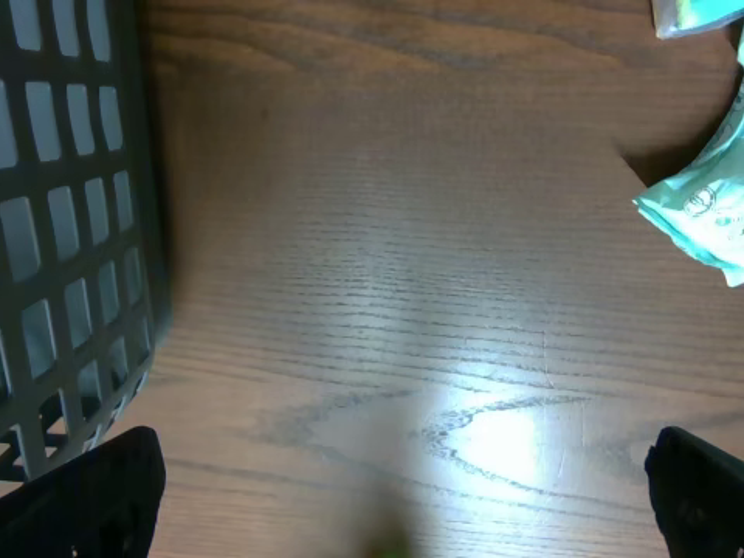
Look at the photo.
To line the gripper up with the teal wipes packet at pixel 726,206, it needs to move 0.14 meters to the right.
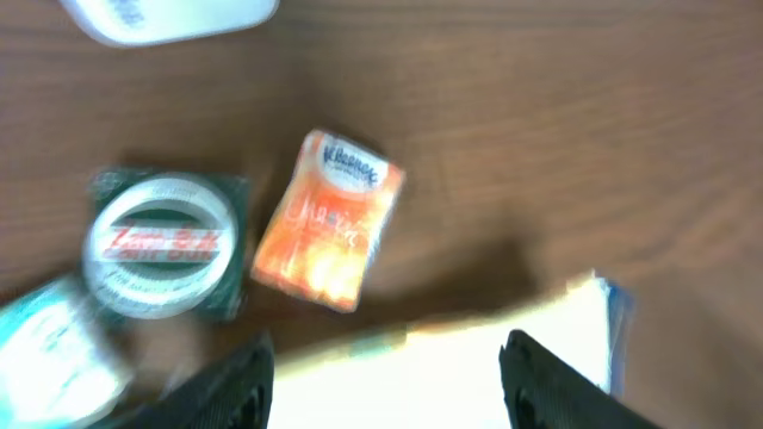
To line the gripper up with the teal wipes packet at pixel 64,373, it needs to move 0.12 meters to the left.
